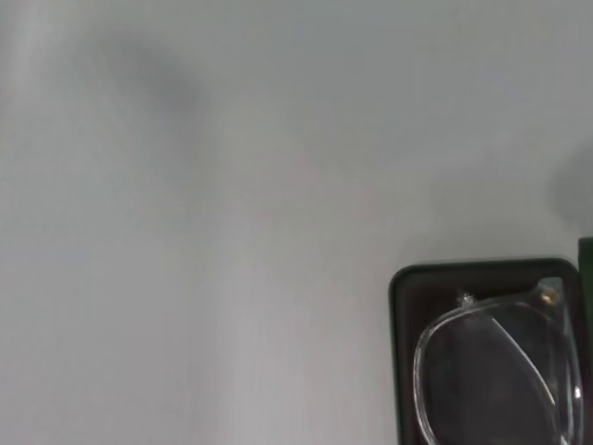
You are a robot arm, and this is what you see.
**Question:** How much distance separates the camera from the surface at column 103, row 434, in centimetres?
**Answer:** 24.7 centimetres

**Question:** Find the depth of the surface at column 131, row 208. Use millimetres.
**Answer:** 258 millimetres

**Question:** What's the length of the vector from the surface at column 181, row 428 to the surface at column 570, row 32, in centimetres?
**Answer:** 20.0 centimetres

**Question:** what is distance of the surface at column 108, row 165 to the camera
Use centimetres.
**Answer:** 26.1 centimetres

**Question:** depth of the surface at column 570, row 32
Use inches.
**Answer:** 10.1 inches

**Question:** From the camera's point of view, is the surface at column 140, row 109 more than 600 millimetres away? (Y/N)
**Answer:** N

